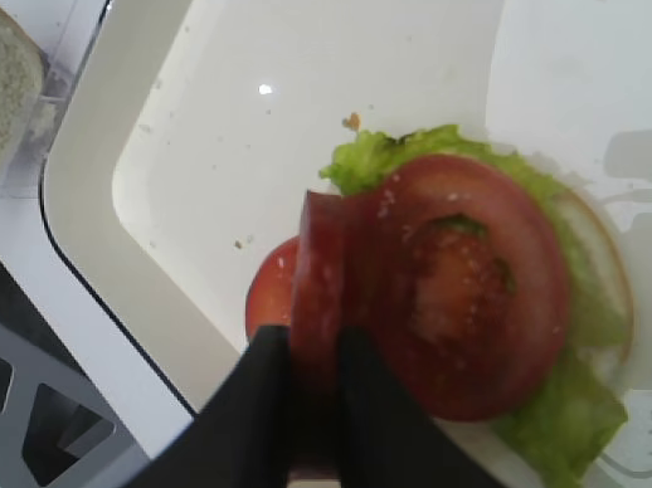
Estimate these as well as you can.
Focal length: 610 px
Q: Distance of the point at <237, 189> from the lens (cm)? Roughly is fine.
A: about 21 cm
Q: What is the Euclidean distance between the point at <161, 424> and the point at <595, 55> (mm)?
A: about 198 mm
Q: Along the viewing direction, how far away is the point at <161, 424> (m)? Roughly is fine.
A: about 0.24 m
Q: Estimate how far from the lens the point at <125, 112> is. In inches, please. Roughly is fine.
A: about 9 in
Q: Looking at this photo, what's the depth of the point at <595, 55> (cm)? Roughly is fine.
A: about 15 cm
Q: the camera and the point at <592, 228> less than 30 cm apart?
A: yes
